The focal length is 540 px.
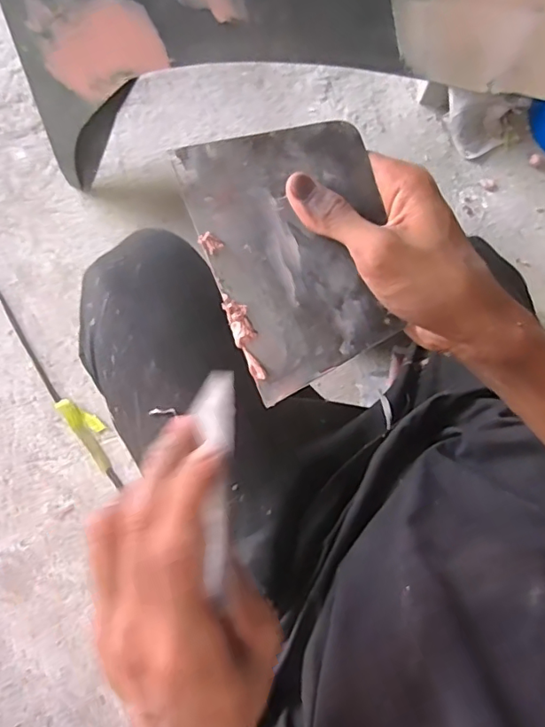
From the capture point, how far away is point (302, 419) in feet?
1.611

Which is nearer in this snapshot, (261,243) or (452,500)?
(261,243)

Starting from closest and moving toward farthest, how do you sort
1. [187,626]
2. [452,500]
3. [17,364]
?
1. [187,626]
2. [452,500]
3. [17,364]

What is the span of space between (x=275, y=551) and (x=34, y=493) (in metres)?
0.508

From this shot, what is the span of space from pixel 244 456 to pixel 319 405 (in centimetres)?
11.6

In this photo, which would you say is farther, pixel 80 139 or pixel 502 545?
pixel 80 139

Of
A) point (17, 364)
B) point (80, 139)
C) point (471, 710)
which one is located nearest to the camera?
point (471, 710)

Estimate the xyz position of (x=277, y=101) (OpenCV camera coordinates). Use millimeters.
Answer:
(11, -432, 890)

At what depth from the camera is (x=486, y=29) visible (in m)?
0.336

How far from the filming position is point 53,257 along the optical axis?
0.861m

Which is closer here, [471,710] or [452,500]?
[471,710]

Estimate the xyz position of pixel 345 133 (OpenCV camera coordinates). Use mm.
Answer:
(39, -121, 281)

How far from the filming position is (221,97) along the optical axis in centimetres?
90.7

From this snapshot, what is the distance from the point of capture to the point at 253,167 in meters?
0.285

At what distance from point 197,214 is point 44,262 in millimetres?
644

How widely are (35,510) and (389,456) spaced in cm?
54.8

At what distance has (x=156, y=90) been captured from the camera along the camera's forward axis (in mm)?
898

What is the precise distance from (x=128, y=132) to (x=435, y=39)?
0.649m

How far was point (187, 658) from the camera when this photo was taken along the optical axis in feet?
0.712

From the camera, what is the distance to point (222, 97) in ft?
2.972

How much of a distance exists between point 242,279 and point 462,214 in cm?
65.9

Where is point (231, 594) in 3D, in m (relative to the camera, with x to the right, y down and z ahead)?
(-0.018, 0.108, 0.255)

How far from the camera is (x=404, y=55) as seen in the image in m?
0.373
